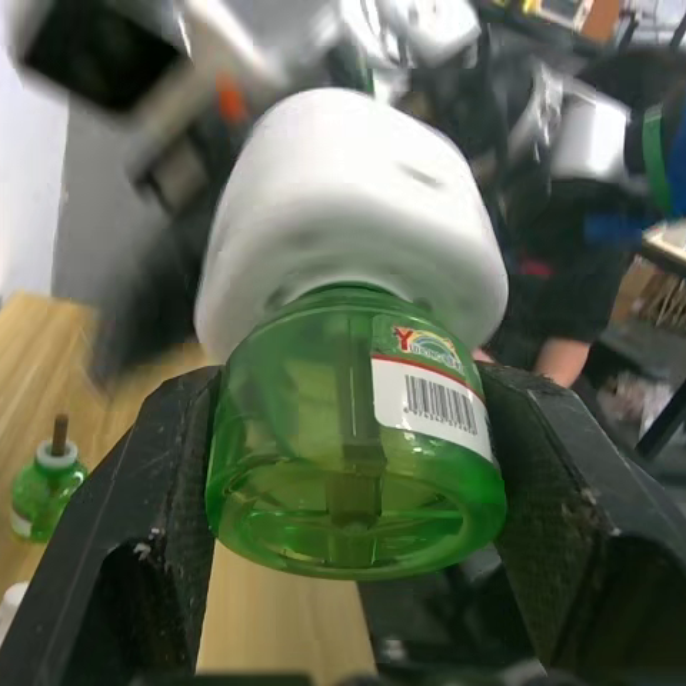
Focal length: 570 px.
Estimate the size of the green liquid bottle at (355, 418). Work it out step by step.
Actual span ≈ 4.5 cm
Edges: (355, 285), (355, 579)
Apparent span = 579 - 285 = 294 px
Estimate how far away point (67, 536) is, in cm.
6.0
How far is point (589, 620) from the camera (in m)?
0.063
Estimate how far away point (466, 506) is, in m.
0.070
